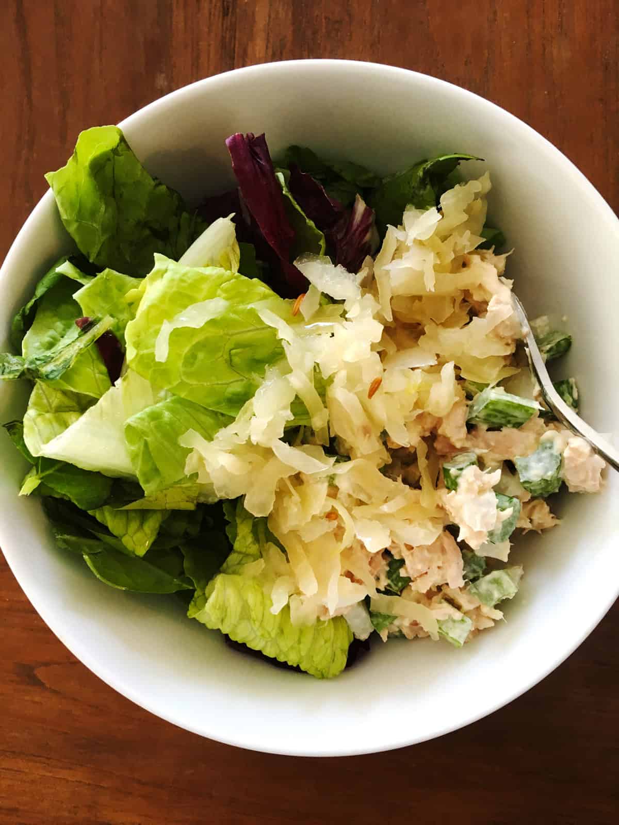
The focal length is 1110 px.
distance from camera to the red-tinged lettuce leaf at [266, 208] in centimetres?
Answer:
32.8
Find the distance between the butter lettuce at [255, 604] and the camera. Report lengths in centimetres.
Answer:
32.3
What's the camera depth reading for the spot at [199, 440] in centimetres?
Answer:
31.3
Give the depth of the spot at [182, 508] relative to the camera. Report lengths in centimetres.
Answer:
32.8
